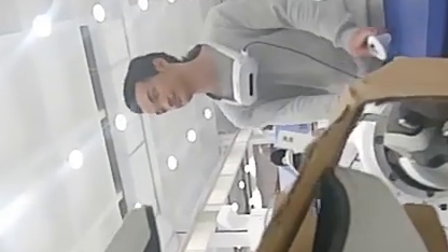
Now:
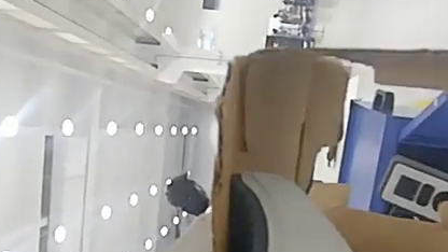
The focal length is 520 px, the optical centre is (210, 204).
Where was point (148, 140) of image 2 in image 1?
[182, 6]
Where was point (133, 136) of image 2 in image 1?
[166, 5]
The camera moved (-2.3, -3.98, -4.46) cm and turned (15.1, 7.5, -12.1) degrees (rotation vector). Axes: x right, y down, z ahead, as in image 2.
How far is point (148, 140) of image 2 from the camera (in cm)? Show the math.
Match in image 1: (182, 6)
Lens distortion: small
Without the rotation = (182, 6) rotated by (-15.1, -7.5, 12.1) degrees = (143, 141)
Parallax in x = 143 - 148 = -5 px, too small to triangulate
Depth by eye ≈ 687.0 cm
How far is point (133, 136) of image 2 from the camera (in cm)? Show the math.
Match in image 1: (166, 5)
Lens distortion: small
Without the rotation = (166, 5) rotated by (-15.1, -7.5, 12.1) degrees = (128, 137)
Parallax in x = 128 - 133 = -5 px, too small to triangulate
Depth by eye ≈ 681.4 cm
